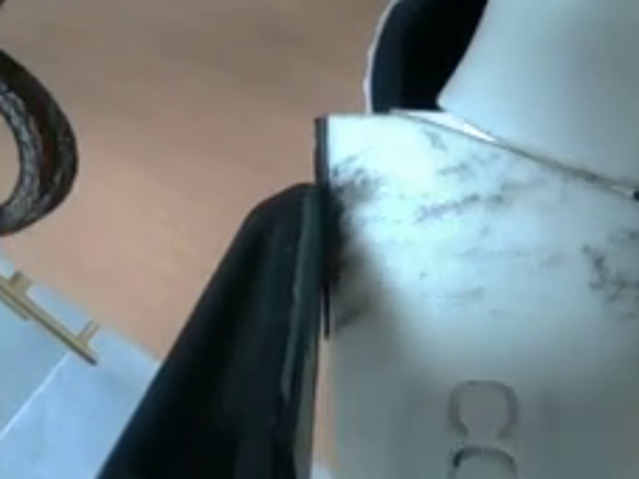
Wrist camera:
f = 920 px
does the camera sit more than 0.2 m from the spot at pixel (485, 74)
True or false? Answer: false
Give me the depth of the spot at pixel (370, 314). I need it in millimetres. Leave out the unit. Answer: 129
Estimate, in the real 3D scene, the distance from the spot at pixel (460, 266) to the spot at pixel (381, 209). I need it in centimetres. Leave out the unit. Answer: 1.4
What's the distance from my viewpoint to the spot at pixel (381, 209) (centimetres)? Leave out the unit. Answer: 12.8
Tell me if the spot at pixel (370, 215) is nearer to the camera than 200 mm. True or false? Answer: true
